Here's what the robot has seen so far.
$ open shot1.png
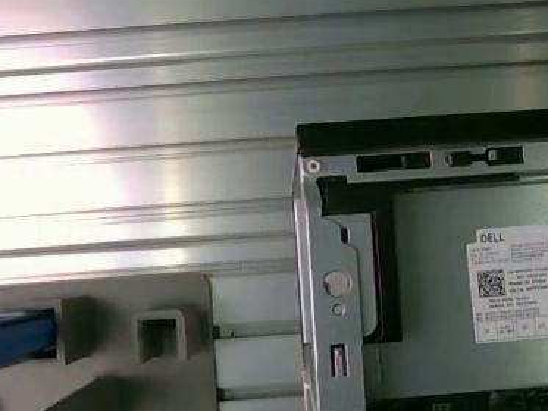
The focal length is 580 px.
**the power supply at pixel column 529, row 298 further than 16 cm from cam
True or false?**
True.

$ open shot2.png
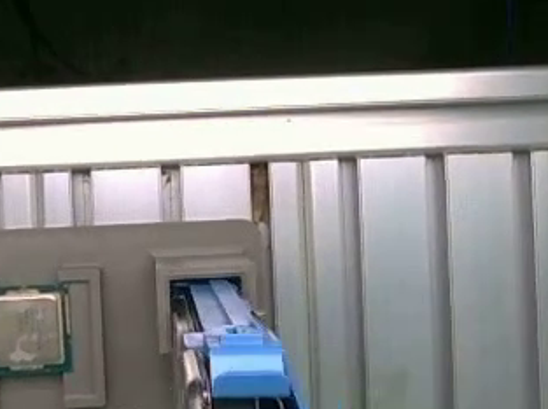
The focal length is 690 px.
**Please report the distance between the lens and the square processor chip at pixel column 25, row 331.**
About 28.0 cm.

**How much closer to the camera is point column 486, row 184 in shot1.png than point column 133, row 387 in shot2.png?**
8.4 cm.

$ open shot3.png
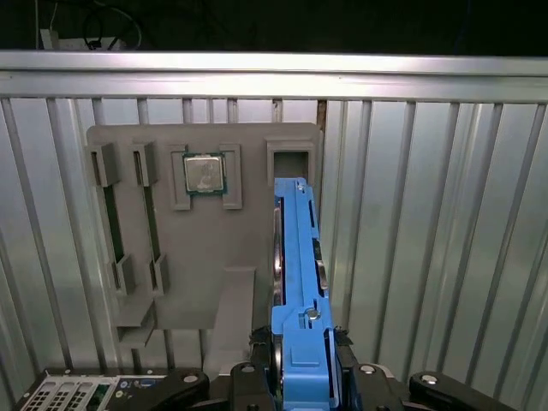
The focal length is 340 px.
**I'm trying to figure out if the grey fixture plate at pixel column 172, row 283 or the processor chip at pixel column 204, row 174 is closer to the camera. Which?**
The processor chip.

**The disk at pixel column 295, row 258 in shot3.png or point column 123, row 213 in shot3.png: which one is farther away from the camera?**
Point column 123, row 213 in shot3.png.

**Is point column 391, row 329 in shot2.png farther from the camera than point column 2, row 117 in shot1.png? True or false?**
False.

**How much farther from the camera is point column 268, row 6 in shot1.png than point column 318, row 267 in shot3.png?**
22.3 cm.

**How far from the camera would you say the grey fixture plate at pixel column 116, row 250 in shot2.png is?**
About 29.7 cm.

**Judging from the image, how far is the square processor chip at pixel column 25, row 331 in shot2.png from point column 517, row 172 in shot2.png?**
About 23.0 cm.

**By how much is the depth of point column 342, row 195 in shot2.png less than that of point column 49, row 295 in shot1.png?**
5.2 cm.

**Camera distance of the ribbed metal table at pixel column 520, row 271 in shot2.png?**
About 33.6 cm.

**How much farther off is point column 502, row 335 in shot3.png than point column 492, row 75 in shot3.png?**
About 9.5 cm.

